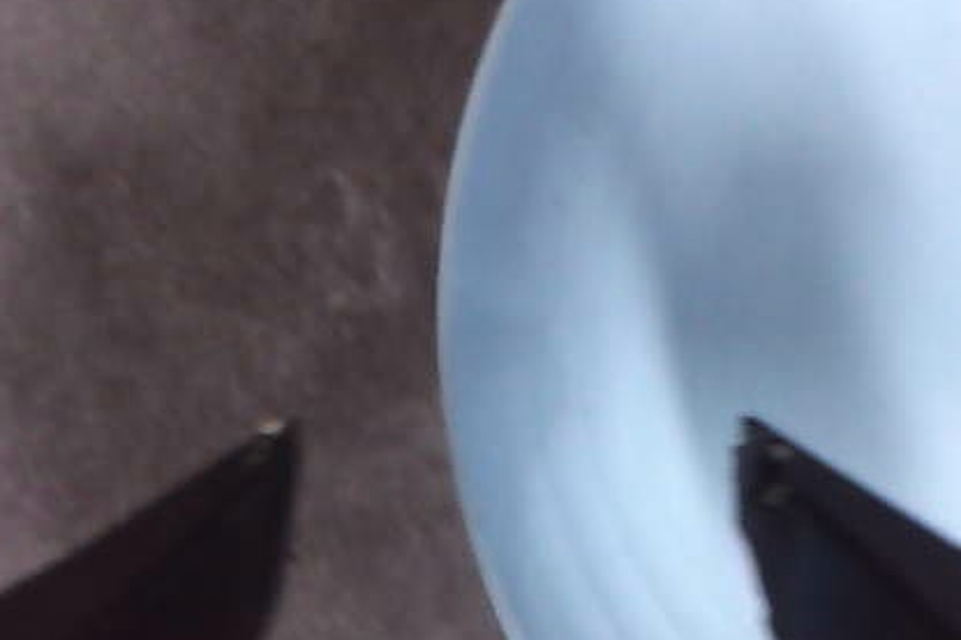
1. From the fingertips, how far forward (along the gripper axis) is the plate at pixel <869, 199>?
3.7cm
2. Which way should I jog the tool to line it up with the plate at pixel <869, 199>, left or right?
right
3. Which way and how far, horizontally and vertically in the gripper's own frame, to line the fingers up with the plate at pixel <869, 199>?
5.4cm to the right, 2.2cm up
